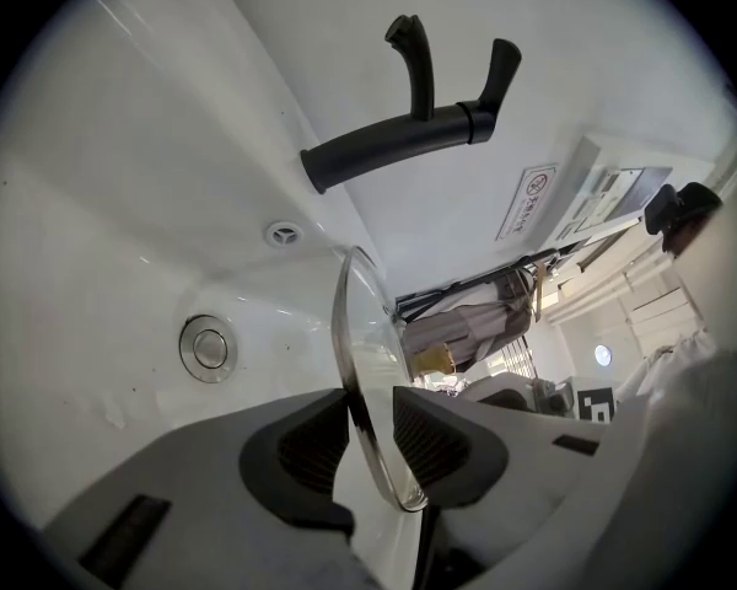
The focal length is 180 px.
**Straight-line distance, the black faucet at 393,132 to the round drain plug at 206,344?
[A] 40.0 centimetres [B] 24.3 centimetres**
B

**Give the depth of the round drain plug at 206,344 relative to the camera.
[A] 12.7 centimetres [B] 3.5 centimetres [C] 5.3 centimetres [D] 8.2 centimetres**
A

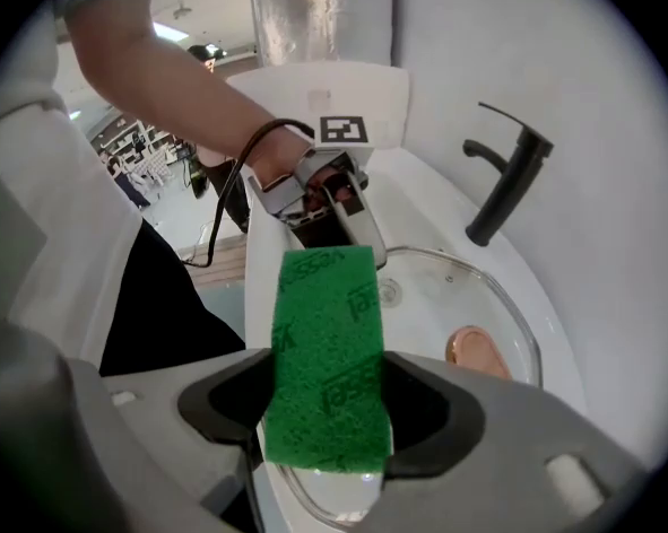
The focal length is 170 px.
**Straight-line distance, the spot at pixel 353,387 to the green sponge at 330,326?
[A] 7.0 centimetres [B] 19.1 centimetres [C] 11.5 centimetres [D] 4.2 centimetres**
D

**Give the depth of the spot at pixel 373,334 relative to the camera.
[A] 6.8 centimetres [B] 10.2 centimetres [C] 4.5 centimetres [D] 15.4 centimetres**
B

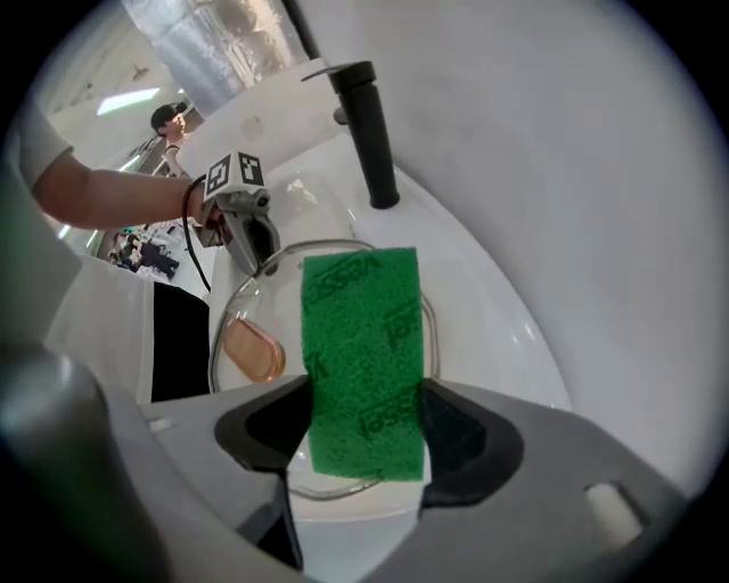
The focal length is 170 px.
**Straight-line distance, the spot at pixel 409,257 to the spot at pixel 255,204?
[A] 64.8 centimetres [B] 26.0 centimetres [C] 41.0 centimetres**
B

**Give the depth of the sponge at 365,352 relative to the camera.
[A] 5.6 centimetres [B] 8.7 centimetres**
B

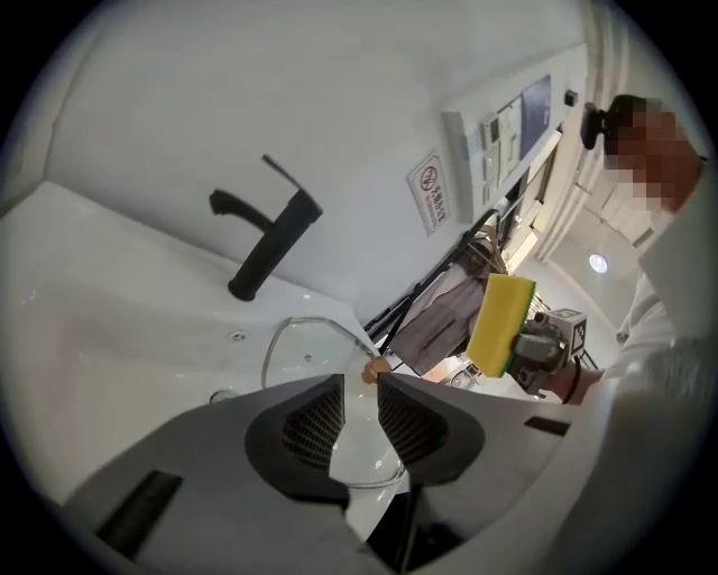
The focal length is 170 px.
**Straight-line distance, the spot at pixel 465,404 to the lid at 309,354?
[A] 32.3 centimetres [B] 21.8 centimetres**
A

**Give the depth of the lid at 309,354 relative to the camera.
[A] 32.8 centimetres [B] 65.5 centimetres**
A

